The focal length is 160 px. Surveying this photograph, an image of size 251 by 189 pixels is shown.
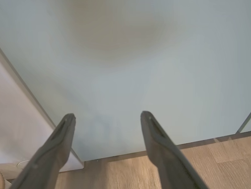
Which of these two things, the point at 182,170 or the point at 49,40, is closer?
the point at 182,170

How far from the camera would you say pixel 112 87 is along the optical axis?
0.243m

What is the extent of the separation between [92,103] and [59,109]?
0.187ft

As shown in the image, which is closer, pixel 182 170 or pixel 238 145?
pixel 182 170

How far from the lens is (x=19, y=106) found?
0.237 meters

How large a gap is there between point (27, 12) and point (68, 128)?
137mm

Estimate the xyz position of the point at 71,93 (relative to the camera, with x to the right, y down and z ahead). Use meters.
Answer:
(-0.082, -0.002, 0.236)

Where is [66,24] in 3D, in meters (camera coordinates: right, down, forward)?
(-0.064, -0.075, 0.165)

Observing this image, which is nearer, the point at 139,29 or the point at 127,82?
the point at 139,29

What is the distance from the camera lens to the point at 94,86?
23.5cm

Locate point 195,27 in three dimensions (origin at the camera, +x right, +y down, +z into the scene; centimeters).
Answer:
(8.5, -8.1, 20.1)

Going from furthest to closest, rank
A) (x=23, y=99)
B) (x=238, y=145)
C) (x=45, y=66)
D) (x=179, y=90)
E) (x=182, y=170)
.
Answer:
1. (x=238, y=145)
2. (x=179, y=90)
3. (x=23, y=99)
4. (x=45, y=66)
5. (x=182, y=170)

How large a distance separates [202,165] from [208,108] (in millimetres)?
234

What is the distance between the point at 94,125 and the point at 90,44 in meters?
0.170

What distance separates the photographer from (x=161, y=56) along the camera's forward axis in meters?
0.221

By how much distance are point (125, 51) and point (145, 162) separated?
1.286ft

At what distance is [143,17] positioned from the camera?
0.178 metres

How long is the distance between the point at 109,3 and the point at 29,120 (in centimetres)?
23.1

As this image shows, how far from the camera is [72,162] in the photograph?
0.417 m

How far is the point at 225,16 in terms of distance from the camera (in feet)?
0.651

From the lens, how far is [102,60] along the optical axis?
0.676 feet

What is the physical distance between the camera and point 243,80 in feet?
0.959

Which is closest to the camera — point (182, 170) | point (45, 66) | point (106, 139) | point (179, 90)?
point (182, 170)
